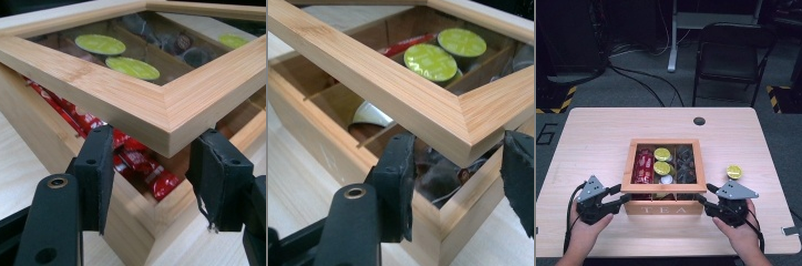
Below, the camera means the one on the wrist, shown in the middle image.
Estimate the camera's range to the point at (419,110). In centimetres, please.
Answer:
8.4 cm
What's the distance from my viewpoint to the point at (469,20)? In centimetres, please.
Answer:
29.4 cm
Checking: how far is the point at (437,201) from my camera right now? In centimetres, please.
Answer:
17.4 cm
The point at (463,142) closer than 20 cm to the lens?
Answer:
yes
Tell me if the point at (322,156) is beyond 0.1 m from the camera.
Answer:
yes
